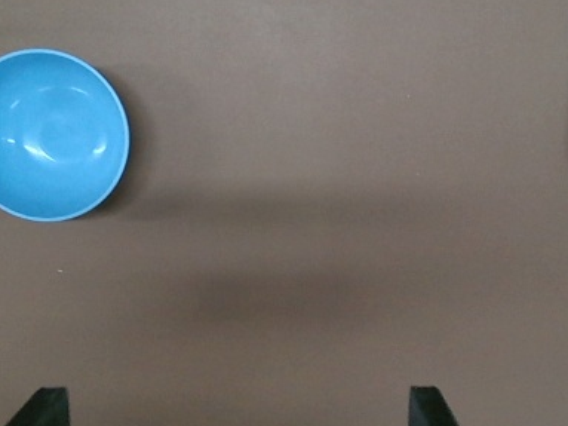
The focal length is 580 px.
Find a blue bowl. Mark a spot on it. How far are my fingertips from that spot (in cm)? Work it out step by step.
Where the fingertips would meet: pixel (241, 399), depth ≈ 16.4 cm
Blue bowl: pixel (43, 132), depth ≈ 48.6 cm
Forward = object depth - fingertip depth = 48.6 - 16.4 = 32.2 cm
Right of the fingertips ≈ -18.8 cm
Down from the fingertips ≈ -10.4 cm
Straight-line distance = √(forward² + right² + down²) = √(32.2² + (-18.8)² + (-10.4)²) = 38.7 cm
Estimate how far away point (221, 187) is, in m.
0.507
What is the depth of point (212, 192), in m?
0.507
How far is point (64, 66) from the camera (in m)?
0.452
